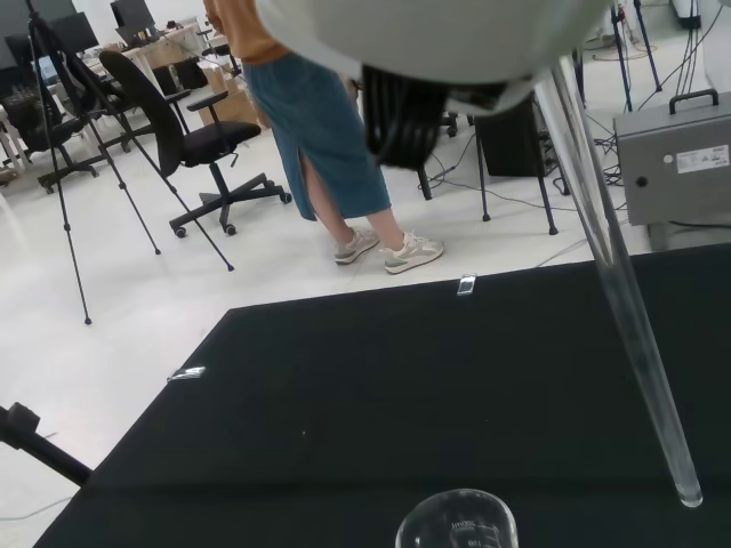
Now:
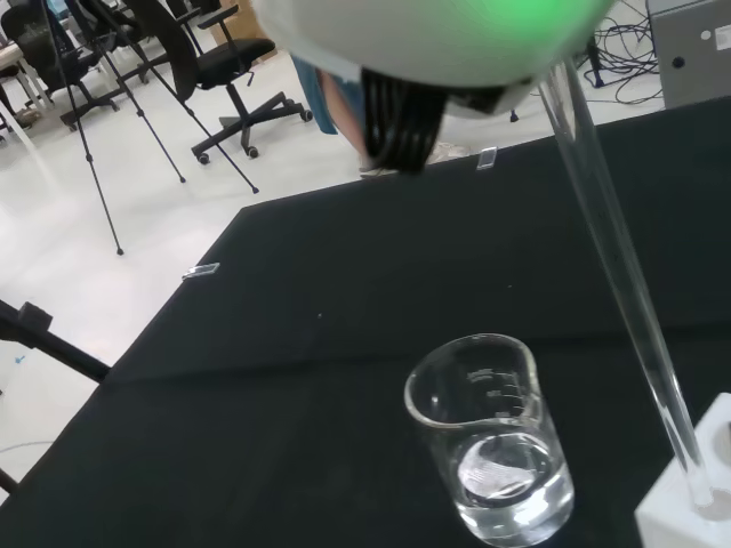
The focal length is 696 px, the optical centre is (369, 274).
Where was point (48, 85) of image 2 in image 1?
[28, 145]
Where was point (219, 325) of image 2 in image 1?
[204, 435]
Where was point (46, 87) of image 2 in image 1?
[26, 147]
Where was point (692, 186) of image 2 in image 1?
[655, 336]
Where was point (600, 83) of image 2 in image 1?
[568, 191]
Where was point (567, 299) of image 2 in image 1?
[540, 439]
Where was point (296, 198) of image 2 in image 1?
[283, 304]
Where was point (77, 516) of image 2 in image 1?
out of view
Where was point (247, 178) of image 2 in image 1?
[223, 255]
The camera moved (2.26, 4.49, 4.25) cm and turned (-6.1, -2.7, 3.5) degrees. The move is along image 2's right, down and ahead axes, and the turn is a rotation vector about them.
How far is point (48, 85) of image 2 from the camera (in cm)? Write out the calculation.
In image 1: (28, 145)
Lens distortion: small
Without the rotation = (28, 145) rotated by (6.1, 2.7, -3.5) degrees = (51, 91)
Shift in y = 91 - 85 = 6 px, too small to triangulate
Depth by eye ~ 611.6 cm
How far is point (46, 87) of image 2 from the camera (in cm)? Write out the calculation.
In image 1: (26, 147)
Lens distortion: small
Without the rotation = (26, 147) rotated by (6.1, 2.7, -3.5) degrees = (49, 93)
Shift in y = 93 - 87 = 6 px, too small to triangulate
Depth by eye ~ 635.4 cm
